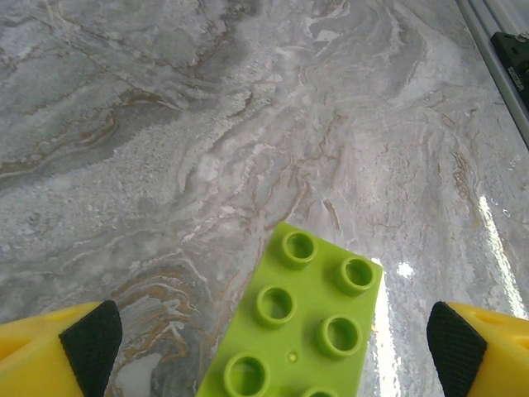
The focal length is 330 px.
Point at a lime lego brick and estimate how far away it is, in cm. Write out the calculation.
Location: (296, 338)
Opposite edges: (238, 308), (362, 363)
Span in the image = √((362 − 238)² + (363 − 308)²) = 136 px
True span ≈ 3.0 cm
Distance from the camera = focal length × true span ÷ span in the image = 330 × 3.0 ÷ 136 = 7.3 cm
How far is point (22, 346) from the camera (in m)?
0.07
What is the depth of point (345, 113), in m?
0.29
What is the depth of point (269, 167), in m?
0.24
